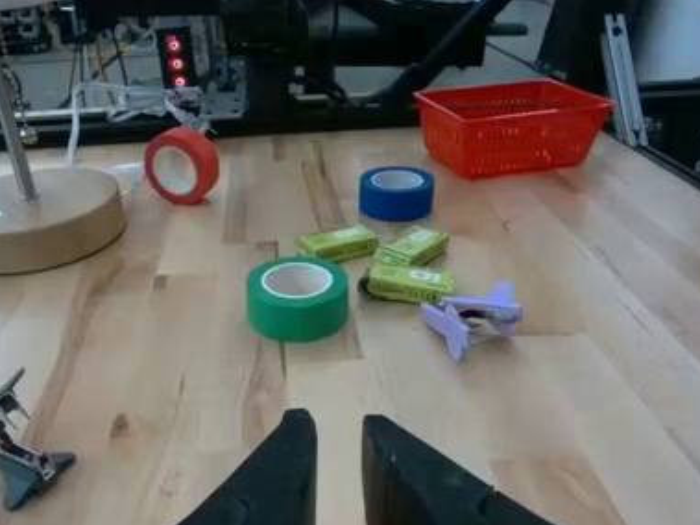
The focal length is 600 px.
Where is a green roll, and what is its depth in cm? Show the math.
Location: (298, 296)
Edges: (246, 298), (348, 298)
Apparent span = 348 - 246 = 102 px
Actual span ≈ 6.7 cm
Depth = focal length · actual span / apparent span = 600 · 6.7 / 102 = 39.4 cm
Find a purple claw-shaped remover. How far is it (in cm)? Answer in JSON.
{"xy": [464, 313], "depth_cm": 39.0}
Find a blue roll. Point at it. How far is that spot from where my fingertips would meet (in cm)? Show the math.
Where the fingertips would meet: at (339, 439), depth ≈ 11.0 cm
Blue roll: at (394, 195), depth ≈ 51.8 cm
Ahead = object depth - fingertip depth = 51.8 - 11.0 = 40.8 cm
Right of the fingertips ≈ 8.5 cm
Down from the fingertips ≈ -14.0 cm
Straight-line distance = √(ahead² + right² + down²) = √(40.8² + 8.5² + (-14.0)²) = 44.0 cm
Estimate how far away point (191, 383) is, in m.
0.367
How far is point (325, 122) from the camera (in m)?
0.745
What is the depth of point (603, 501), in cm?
28.4
